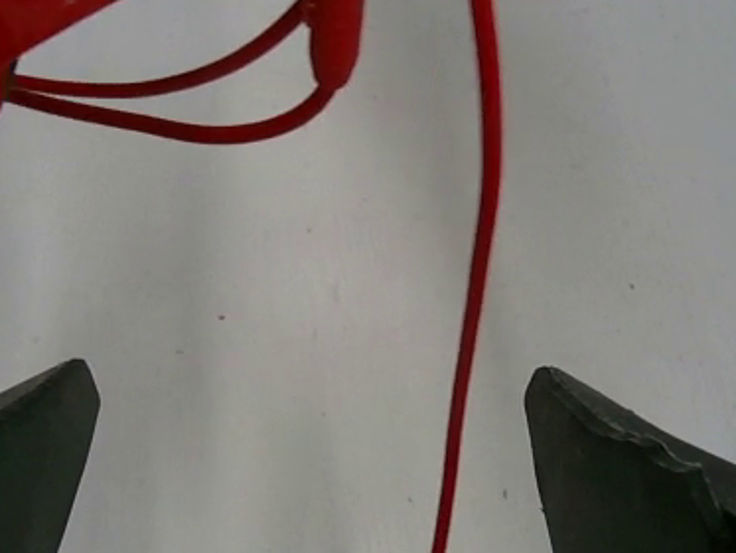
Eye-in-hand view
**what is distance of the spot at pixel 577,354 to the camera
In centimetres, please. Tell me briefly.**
The z-distance from the camera to the spot at pixel 577,354 is 36.8 centimetres.

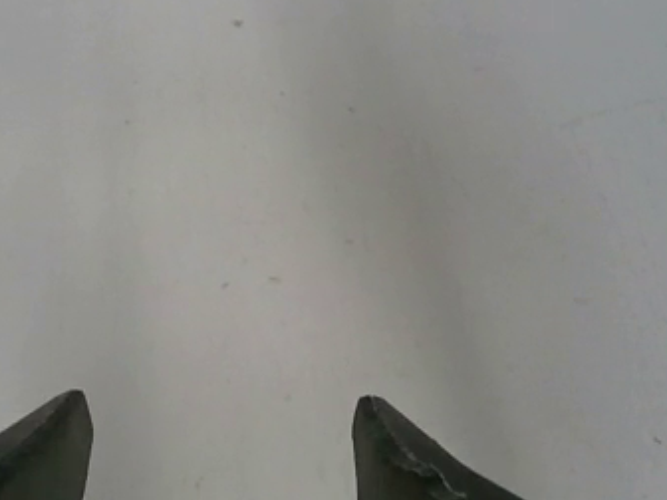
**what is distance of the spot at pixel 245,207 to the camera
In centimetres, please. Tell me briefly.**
The z-distance from the camera to the spot at pixel 245,207 is 42.2 centimetres.

